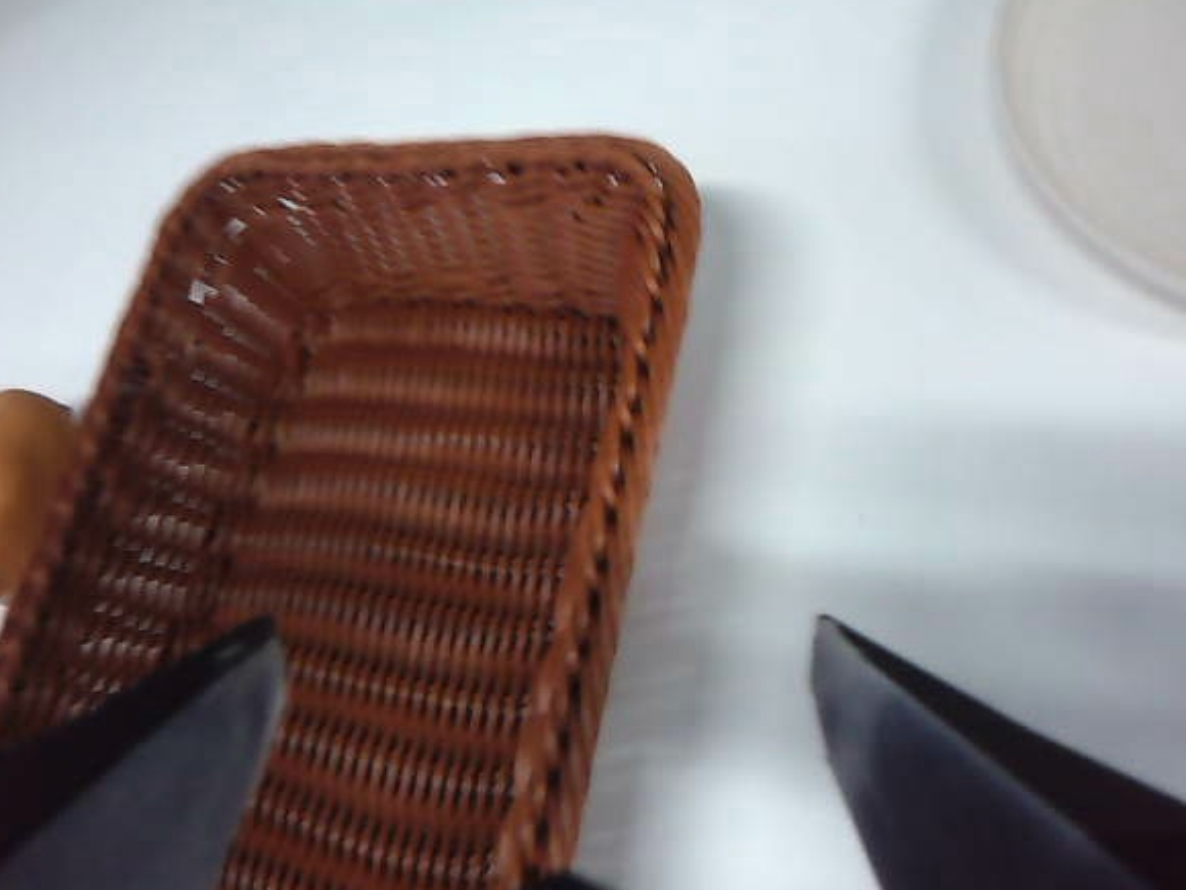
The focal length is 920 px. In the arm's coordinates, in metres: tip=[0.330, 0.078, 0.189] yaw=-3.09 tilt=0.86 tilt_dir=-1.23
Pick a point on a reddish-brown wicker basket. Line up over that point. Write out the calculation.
Reddish-brown wicker basket: pixel (375, 414)
Spot straight below the gripper: (720, 796)
Gap right in the picture ≈ -0.118 m
Gap up in the picture ≈ 0.136 m
Picture right, in the arm's axes = (cos(yaw), sin(yaw)) = (cos(-3.09), sin(-3.09)) = (-0.999, -0.052)
Picture up, in the arm's axes = (-sin(yaw), cos(yaw)) = (0.052, -0.999)
Move = gap right · picture right + gap up · picture up = -0.118 · (-0.999, -0.052) + 0.136 · (0.052, -0.999) = (0.125, -0.130) m
New position = tip + move = (0.330, 0.078) + (0.125, -0.130) = (0.455, -0.052) m
Length of the move = √(0.125² + (-0.130)²) = 0.180 m
Already lined up (within 0.02 m)? 0.180 ≥ 0.02, so no
